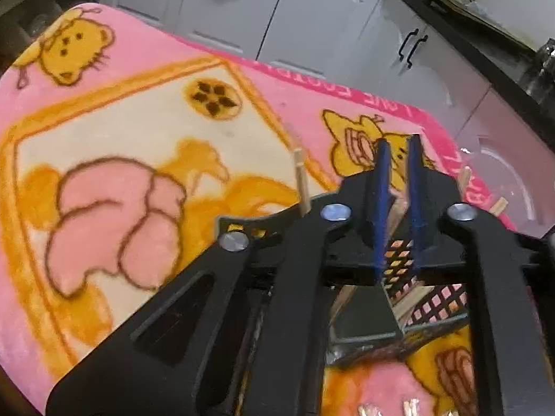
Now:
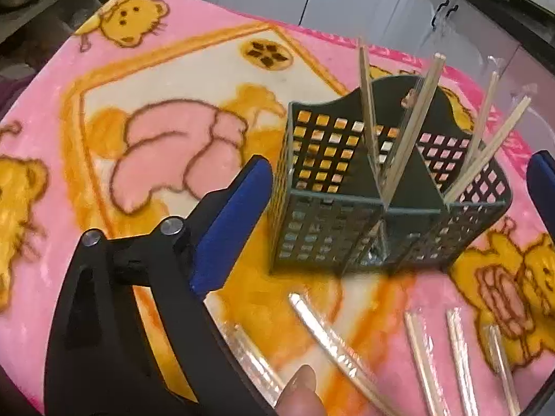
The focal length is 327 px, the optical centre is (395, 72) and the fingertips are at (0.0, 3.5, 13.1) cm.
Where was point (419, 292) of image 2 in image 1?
[374, 385]
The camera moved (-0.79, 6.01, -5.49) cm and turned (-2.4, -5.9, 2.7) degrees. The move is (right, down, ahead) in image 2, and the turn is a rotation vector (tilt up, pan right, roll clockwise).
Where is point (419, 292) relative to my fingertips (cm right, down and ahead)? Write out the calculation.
Match in image 1: (374, 385)
Lens distortion: too large to triangulate
Depth ≈ 24.8 cm
Right of the camera ≈ 2.2 cm
Down from the camera ≈ 20.0 cm
From the fingertips = (right, down, depth) − fingertips = (2.2, 20.0, 24.8) − (0.0, 3.5, 13.1) = (2.2, 16.5, 11.7) cm
Between the fingers? no
